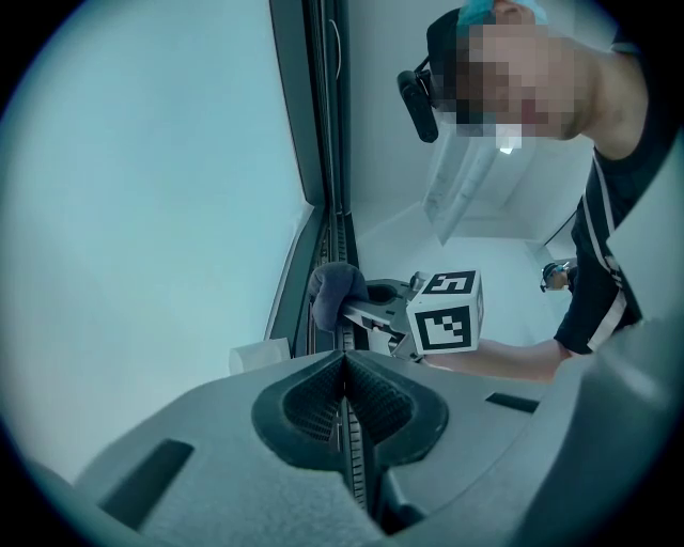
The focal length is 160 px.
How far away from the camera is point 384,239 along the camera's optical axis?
1.432 ft

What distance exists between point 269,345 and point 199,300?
0.116 m

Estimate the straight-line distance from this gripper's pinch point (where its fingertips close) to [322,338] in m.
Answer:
0.184

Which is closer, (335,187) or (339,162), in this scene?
(339,162)

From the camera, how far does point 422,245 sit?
0.420 m

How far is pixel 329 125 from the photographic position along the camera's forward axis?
22.3 centimetres

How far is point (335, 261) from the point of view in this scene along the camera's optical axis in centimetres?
33.7

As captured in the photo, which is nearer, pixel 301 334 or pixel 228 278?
pixel 228 278

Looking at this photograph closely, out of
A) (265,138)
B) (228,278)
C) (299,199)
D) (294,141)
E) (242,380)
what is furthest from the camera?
(299,199)

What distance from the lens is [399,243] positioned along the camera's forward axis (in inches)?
16.86

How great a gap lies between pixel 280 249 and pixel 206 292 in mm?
178

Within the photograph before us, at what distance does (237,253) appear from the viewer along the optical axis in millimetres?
191

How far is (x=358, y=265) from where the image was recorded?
37.9 cm

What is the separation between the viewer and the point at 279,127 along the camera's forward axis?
22.6cm

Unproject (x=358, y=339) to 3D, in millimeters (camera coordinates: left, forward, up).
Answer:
(-30, 281, -124)

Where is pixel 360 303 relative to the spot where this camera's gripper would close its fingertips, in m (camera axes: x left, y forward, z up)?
(-0.018, 0.112, 0.008)

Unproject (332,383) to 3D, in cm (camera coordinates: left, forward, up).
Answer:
(0.6, 8.9, -7.0)

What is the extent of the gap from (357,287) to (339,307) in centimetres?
3.8

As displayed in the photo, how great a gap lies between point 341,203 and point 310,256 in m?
0.174

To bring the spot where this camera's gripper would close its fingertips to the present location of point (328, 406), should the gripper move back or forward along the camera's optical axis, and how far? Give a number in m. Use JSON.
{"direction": "back", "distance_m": 0.027}

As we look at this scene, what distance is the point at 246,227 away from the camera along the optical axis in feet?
0.671

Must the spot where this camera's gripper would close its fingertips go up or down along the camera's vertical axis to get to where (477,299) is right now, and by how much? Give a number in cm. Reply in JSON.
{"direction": "up", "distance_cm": 2.9}

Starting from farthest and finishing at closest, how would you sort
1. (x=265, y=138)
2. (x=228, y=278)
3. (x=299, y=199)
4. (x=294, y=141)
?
(x=299, y=199) → (x=294, y=141) → (x=265, y=138) → (x=228, y=278)

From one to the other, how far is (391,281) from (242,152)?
0.293m

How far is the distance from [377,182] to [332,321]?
452 millimetres

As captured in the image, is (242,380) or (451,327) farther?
(451,327)

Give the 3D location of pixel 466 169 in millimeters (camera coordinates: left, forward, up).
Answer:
(-624, 609, 514)
